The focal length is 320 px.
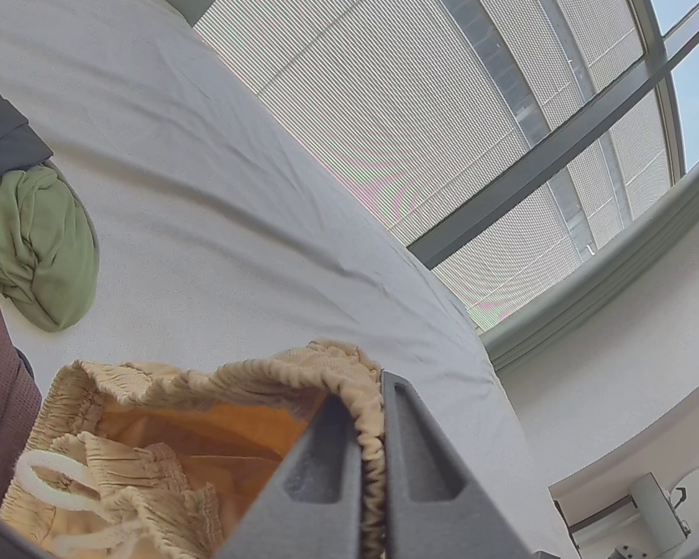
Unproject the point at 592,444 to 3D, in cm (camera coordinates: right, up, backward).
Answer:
(134.0, -100.9, -150.1)

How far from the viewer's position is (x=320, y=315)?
520 millimetres

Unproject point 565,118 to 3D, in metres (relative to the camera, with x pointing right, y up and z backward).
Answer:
(1.041, 0.724, -1.215)

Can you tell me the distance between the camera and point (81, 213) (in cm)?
22.8

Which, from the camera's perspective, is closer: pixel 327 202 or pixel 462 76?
pixel 327 202

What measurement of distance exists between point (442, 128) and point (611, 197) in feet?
3.646

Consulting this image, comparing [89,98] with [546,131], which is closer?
[89,98]

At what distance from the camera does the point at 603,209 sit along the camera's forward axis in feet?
4.814

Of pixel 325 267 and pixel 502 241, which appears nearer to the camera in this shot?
pixel 325 267

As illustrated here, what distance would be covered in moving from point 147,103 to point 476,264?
60.13 inches

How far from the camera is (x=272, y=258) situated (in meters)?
0.501

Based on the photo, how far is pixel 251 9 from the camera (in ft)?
2.703

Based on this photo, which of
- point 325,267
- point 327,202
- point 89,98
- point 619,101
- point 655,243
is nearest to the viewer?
point 89,98

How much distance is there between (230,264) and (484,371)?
108.5cm

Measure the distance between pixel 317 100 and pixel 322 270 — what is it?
0.789 m

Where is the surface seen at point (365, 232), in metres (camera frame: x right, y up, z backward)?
(0.051, 0.147, -1.008)

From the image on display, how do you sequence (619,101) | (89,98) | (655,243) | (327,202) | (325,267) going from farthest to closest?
1. (655,243)
2. (619,101)
3. (327,202)
4. (325,267)
5. (89,98)

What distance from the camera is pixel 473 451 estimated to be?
0.657m

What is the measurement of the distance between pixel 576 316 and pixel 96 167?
7.318 feet

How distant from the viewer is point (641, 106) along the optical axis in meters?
1.109

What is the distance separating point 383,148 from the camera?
4.053 feet

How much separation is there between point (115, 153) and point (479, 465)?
846 millimetres

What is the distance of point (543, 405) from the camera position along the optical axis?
1.780m
